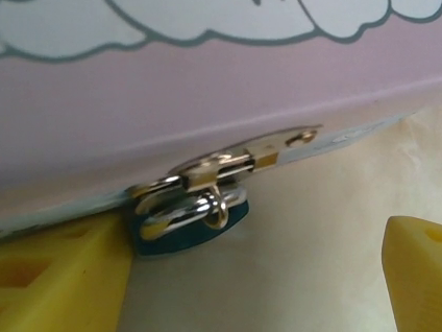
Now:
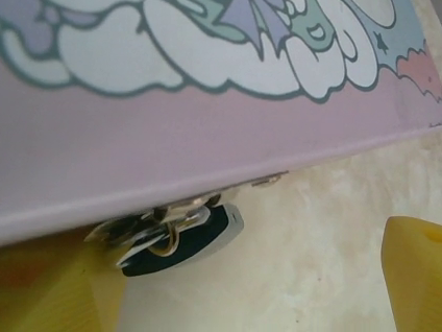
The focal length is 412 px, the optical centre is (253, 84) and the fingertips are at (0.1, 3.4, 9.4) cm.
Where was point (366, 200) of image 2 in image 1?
out of view
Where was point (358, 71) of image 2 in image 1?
[410, 1]
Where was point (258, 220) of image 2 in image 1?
[355, 186]
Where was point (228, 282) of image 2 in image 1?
[326, 251]
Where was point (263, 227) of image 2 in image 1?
[363, 192]
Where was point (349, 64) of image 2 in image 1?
out of view
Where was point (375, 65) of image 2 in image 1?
out of view
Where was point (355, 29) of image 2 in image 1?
out of view
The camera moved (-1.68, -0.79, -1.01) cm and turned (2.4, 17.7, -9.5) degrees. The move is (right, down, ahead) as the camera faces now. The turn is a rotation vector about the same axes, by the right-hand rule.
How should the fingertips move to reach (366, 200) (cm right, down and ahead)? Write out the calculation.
Match in image 1: out of view, so can't triangulate
Depth ≈ 21.1 cm
Right of the camera = (x − centre x) × depth ÷ focal length = (366 − 253) × 21.1 ÷ 412 = 5.8 cm
Down from the camera = (y − centre y) × depth ÷ focal length = (200 − 84) × 21.1 ÷ 412 = 5.9 cm
From the fingertips = (right, down, depth) − fingertips = (5.8, 5.9, 21.1) − (0.1, 3.4, 9.4) = (5.7, 2.5, 11.7) cm
Between the fingers? no
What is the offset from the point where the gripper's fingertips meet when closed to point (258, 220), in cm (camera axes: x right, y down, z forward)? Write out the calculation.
Match in image 1: (355, 186)
Lens distortion: small
With the camera's turn undone = (355, 186) rotated by (-2.4, -17.7, 9.5) degrees = (207, 207)
Disparity in x = 207 − 258 = -51 px
Pixels from centre = 207 − 253 = -46 px
Depth = (focal length × move right − pixels from centre × move ahead) ÷ disparity = (412 × (-1.68) − (-46) × (-1.01)) ÷ (-51) = (-692.16 − 46.46) ÷ (-51) = -738.62 ÷ (-51) = 14.5 cm
Right of the camera = (x − centre x) × depth ÷ focal length = (258 − 253) × 14.5 ÷ 412 = 0.2 cm
Down from the camera = (y − centre y) × depth ÷ focal length = (220 − 84) × 14.5 ÷ 412 = 4.8 cm
From the fingertips = (right, down, depth) − fingertips = (0.2, 4.8, 14.5) − (0.1, 3.4, 9.4) = (0.1, 1.4, 5.1) cm
Between the fingers? no
